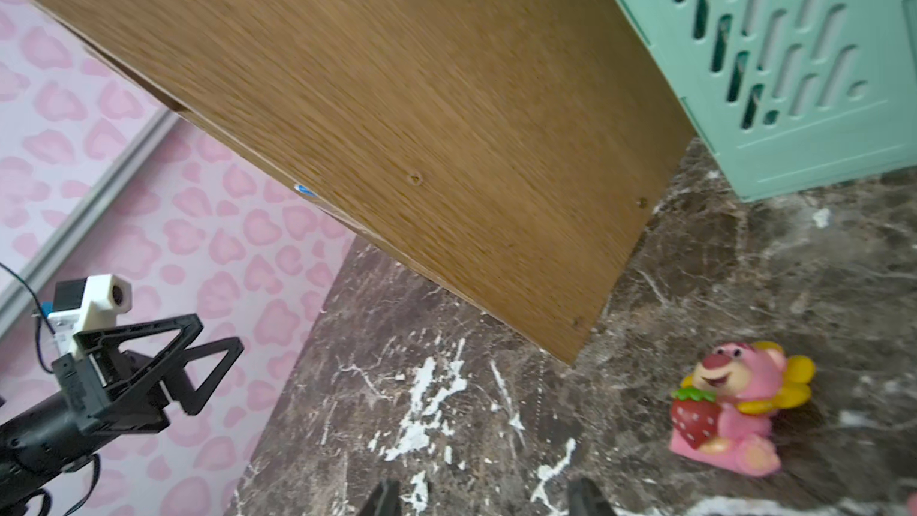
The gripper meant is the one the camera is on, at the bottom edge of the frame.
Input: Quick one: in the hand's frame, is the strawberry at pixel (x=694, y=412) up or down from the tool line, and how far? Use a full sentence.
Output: In the gripper frame, the vertical correction needed to align with the strawberry at pixel (x=694, y=412) is 4.0 centimetres down.
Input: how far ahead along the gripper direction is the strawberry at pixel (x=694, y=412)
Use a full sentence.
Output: Depth-wise, along the approach, the strawberry at pixel (x=694, y=412) lies in front of the fingers by 6.9 centimetres.
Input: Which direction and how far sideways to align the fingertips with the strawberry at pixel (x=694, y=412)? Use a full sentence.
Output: Laterally, the strawberry at pixel (x=694, y=412) lies away from the gripper tips by 9.2 centimetres to the right.
